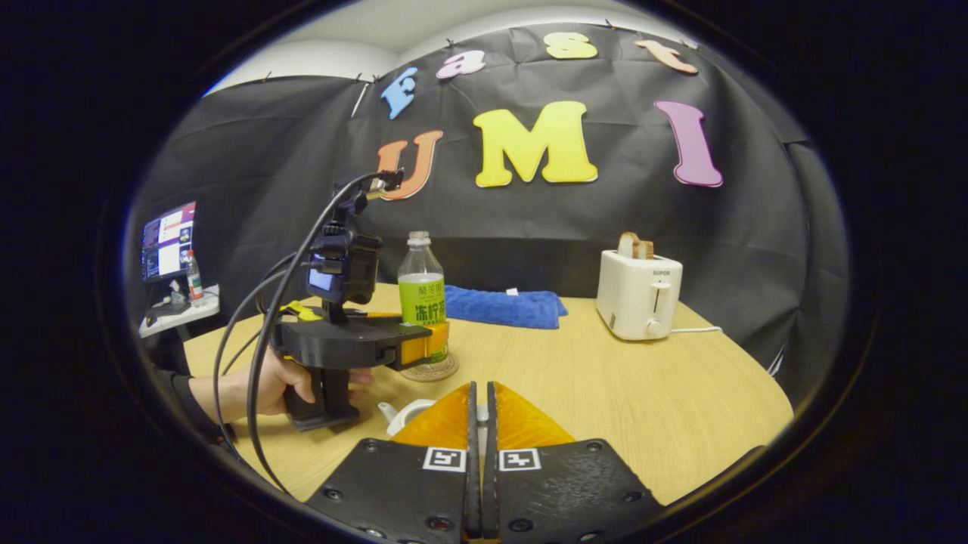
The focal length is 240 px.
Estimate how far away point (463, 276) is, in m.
0.765
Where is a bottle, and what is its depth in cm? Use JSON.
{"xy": [421, 273], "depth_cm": 24.7}
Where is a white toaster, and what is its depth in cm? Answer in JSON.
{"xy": [640, 282], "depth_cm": 34.7}
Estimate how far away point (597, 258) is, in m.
0.587
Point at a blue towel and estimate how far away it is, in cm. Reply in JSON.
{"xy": [529, 310], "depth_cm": 55.2}
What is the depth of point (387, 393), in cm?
25.9
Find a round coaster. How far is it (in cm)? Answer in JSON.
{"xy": [428, 372], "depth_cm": 30.7}
